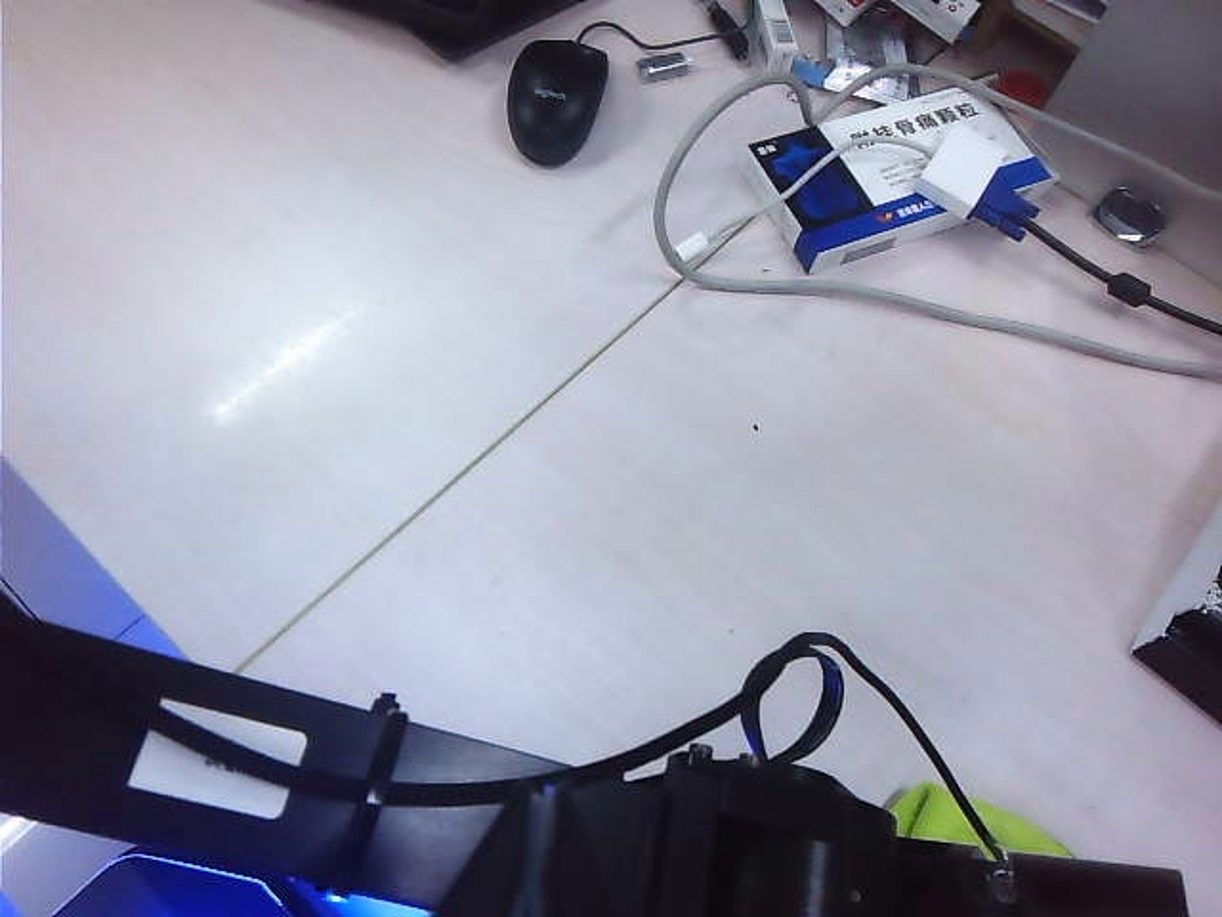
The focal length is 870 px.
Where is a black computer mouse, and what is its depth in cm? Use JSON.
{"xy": [558, 81], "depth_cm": 56.3}
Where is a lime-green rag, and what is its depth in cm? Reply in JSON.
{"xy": [927, 812], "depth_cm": 39.2}
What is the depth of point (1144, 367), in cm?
54.8
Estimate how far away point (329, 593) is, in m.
0.43
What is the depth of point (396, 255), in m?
0.53
